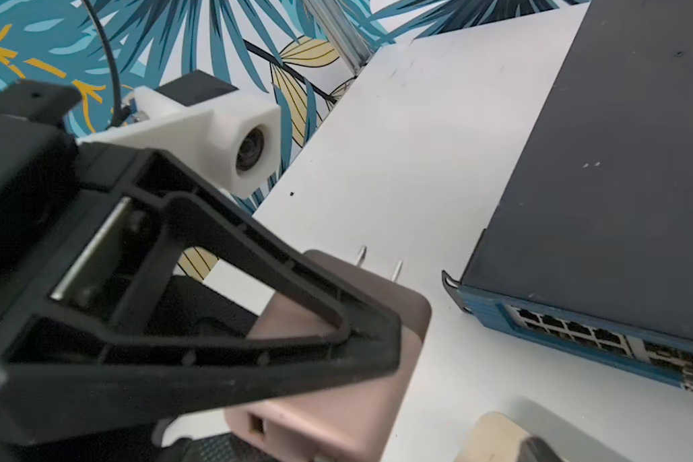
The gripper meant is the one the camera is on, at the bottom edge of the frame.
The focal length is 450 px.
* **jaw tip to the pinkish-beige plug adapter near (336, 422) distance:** 9 millimetres
